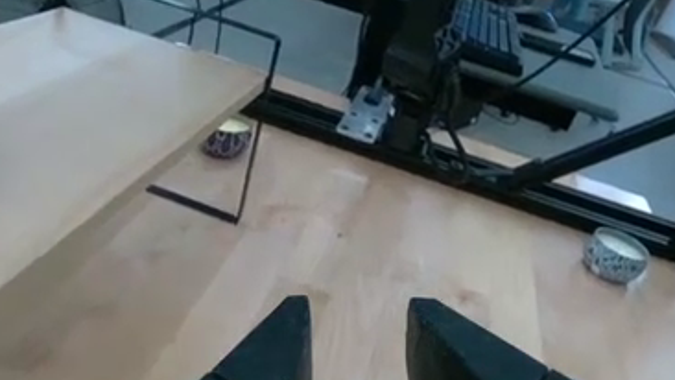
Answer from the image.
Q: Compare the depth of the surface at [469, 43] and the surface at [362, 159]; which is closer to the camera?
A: The surface at [362, 159]
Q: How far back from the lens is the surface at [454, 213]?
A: Around 69.4 cm
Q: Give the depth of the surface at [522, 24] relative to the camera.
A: Around 143.1 cm
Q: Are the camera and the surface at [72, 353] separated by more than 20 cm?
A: Yes
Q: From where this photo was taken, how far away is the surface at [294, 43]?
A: Around 337.4 cm
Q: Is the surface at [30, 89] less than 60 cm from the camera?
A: Yes
